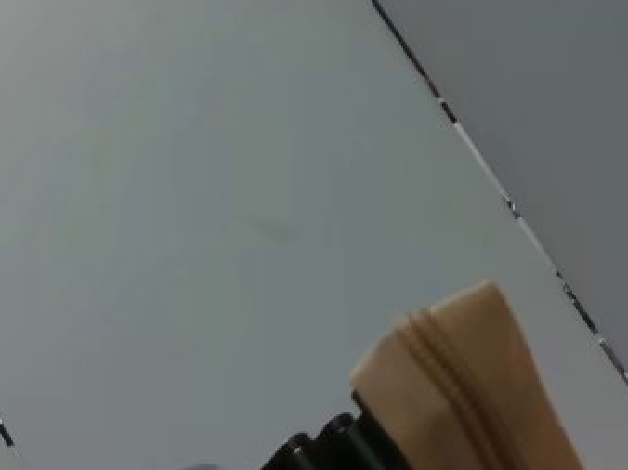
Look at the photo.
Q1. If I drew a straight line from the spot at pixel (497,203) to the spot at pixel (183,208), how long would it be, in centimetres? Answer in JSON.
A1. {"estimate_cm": 23.7}

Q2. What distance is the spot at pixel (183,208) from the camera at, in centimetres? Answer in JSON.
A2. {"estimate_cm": 81.1}

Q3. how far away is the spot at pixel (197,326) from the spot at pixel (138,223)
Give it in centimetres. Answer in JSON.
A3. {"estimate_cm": 8.5}

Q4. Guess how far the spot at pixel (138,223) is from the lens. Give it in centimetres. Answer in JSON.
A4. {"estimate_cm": 80.4}

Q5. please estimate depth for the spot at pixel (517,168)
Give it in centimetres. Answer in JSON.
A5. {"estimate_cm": 82.1}

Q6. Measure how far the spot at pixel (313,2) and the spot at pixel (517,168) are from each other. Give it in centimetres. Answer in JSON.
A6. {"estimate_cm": 19.8}

